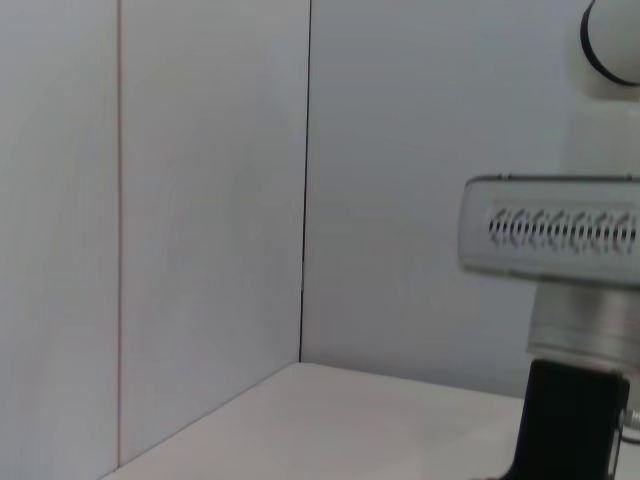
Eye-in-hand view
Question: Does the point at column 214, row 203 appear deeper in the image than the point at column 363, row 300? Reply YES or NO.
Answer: NO

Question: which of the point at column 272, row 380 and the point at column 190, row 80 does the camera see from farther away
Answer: the point at column 272, row 380

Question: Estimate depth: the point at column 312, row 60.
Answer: 83.8 centimeters

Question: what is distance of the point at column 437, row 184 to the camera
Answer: 81.3 centimeters

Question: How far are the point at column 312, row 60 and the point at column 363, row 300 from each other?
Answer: 34.0 centimeters

